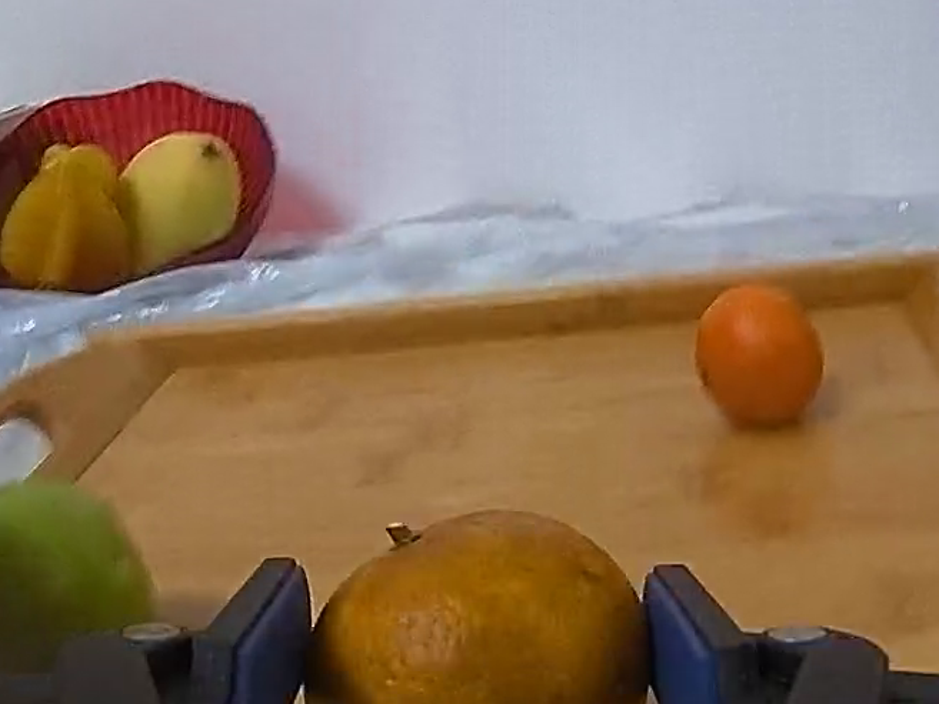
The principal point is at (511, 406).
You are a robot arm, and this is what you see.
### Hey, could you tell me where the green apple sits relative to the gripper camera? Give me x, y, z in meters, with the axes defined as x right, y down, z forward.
(-0.096, 0.055, 0.211)

